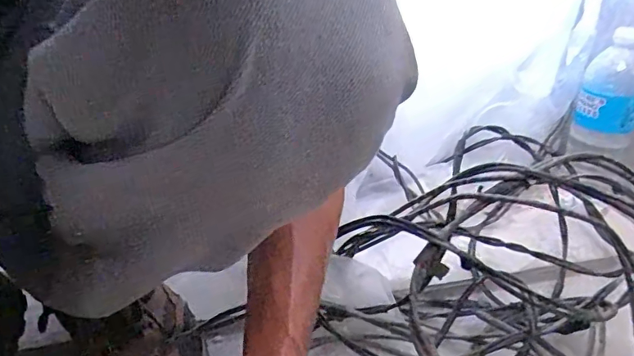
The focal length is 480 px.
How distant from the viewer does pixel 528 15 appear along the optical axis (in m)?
0.704

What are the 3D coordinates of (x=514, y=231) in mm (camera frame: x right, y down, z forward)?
(282, 76, 669)

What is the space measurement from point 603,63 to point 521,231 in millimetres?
254

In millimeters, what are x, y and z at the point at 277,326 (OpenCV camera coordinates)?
(-24, 90, 292)

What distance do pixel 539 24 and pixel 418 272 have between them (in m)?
0.509

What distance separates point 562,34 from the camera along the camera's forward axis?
2.180 feet

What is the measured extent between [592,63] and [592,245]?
0.830ft

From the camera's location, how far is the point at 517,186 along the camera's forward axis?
38.4 cm

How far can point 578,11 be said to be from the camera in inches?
25.22

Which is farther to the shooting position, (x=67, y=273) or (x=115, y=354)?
(x=115, y=354)

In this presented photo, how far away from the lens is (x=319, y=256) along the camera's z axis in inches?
13.34

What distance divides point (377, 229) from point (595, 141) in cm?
38.5

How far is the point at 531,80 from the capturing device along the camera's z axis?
2.260 feet

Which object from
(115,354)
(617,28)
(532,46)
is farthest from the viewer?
(532,46)

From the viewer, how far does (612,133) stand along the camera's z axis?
60.9cm

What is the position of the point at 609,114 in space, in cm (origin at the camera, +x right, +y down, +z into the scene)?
(38.7, -8.5, 61.4)

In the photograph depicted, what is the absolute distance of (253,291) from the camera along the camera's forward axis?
1.087 feet

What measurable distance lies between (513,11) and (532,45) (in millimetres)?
78

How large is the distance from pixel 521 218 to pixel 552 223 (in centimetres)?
5.0

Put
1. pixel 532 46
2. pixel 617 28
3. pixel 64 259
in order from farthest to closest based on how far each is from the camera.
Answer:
1. pixel 532 46
2. pixel 617 28
3. pixel 64 259

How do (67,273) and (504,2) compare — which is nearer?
(67,273)

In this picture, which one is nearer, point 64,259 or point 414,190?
point 64,259

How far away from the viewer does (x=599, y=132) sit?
2.061 ft
